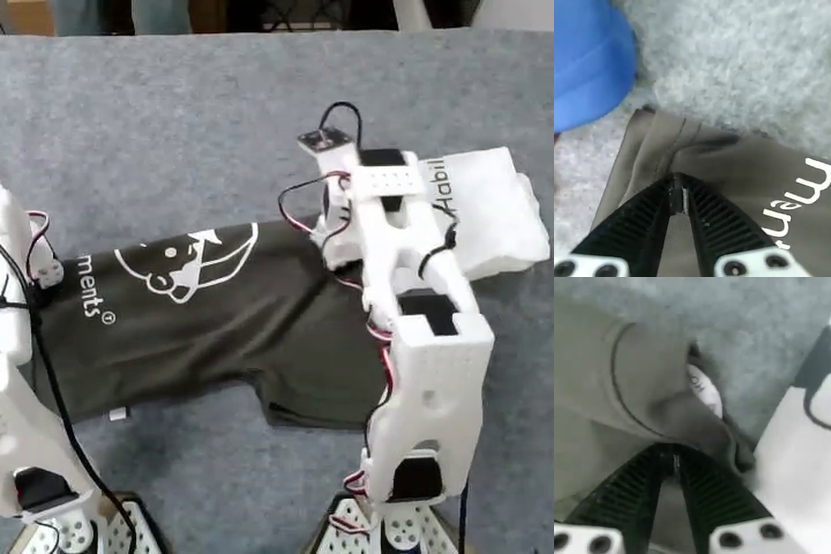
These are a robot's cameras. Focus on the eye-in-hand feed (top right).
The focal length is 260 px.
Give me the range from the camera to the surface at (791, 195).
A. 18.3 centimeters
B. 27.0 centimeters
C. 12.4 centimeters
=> C. 12.4 centimeters
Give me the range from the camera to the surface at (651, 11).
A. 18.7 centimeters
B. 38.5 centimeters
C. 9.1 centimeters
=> C. 9.1 centimeters
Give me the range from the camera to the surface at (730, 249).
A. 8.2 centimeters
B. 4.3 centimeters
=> A. 8.2 centimeters
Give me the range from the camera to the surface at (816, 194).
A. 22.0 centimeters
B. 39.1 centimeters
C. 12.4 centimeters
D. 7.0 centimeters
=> C. 12.4 centimeters
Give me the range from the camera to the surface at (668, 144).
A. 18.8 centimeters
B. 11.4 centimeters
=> B. 11.4 centimeters
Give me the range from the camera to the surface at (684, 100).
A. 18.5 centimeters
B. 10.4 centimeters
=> B. 10.4 centimeters
